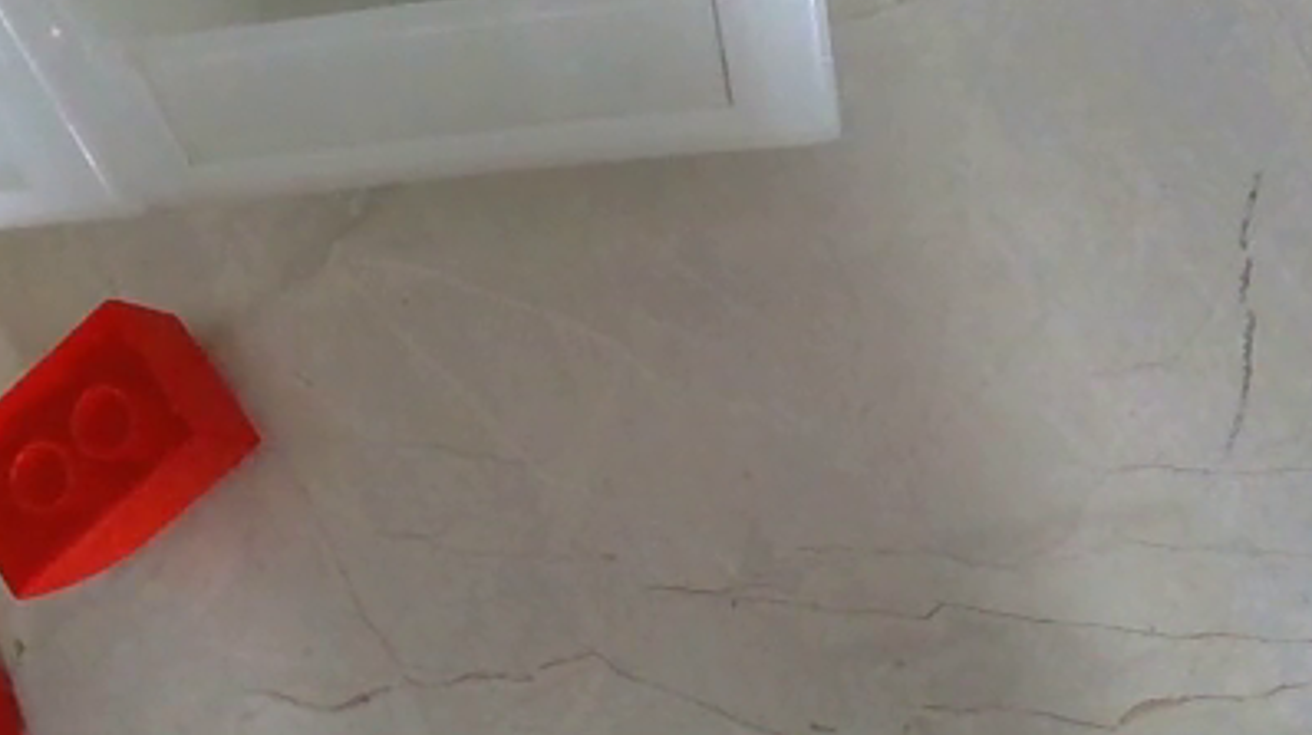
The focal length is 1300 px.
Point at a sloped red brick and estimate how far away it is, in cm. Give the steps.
Location: (97, 443)
Edge pixels: (27, 377), (160, 528)
Span in the image = √((160 - 27)² + (528 - 377)²) = 201 px
Physical span ≈ 3.5 cm
Distance from the camera = focal length × physical span / span in the image = 1300 × 3.5 / 201 = 22.6 cm
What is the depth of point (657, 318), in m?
0.23
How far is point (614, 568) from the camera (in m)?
0.23
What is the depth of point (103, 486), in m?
0.23
